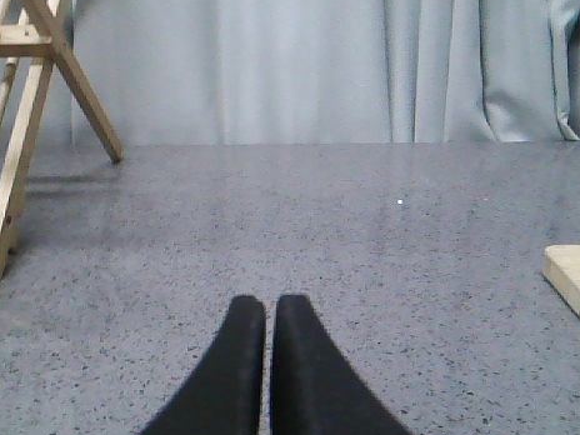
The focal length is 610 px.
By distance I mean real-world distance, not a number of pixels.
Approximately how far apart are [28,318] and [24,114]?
15.8 cm

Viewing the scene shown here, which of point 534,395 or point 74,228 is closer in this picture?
point 534,395

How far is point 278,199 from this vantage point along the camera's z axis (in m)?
0.534

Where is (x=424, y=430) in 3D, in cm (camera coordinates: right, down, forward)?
(5.5, 8.7, 26.6)

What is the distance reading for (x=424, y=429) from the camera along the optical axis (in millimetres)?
267

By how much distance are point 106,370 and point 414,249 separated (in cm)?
22.3

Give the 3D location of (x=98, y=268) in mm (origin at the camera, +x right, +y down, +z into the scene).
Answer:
(-128, 34, 413)

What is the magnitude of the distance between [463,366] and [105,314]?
0.639ft

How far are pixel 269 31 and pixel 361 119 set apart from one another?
14.5cm

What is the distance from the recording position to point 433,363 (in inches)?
12.20

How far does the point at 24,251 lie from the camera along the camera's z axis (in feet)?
1.447

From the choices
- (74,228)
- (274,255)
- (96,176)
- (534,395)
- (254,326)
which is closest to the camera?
(254,326)

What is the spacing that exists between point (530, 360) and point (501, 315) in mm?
42

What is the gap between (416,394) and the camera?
0.947 ft

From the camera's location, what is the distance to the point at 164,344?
327mm

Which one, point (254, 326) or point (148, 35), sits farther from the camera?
point (148, 35)

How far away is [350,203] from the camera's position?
0.525 metres

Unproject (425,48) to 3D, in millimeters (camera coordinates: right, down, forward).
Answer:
(148, -185, 666)

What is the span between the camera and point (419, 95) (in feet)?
2.259

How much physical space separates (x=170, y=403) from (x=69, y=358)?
0.857 feet

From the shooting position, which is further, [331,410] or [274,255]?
[274,255]

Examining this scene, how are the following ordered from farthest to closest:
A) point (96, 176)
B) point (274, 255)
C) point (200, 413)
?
point (96, 176)
point (274, 255)
point (200, 413)

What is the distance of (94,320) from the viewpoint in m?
0.351
